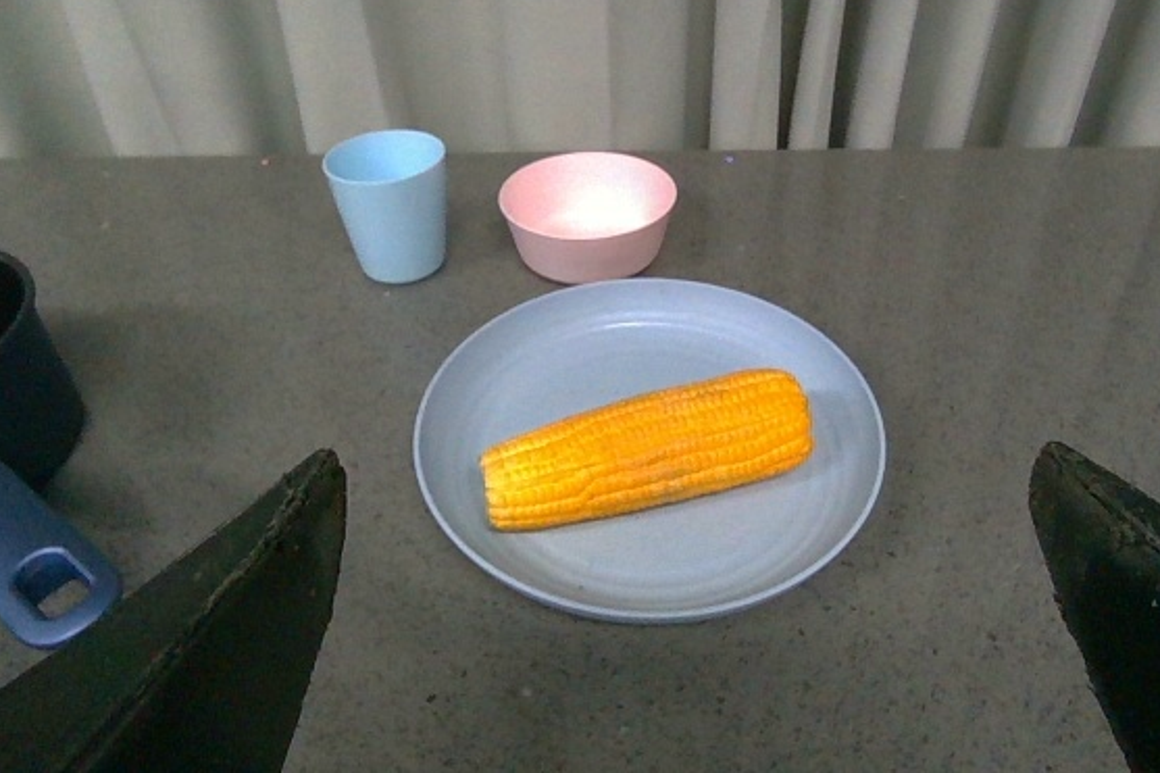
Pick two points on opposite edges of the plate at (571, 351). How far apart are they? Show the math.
Real size ≈ 21.9 cm
Edges: (413, 451), (884, 451)
Size in the image = 884 - 413 = 471 px
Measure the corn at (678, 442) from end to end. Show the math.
Real size ≈ 14.9 cm
Edges: (486, 489), (808, 412)
Size in the image = √((808 - 486)² + (489 - 412)²) = 331 px
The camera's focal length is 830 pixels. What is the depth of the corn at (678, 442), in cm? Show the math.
Distance from the camera = focal length × real size / size in the image = 830 × 14.9 / 331 = 37.4 cm
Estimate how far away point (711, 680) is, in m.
0.32
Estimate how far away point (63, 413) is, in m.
0.42
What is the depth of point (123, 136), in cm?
71.5
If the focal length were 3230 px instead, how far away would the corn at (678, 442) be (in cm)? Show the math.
Distance from the camera = focal length × real size / size in the image = 3230 × 14.9 / 331 = 145.4 cm
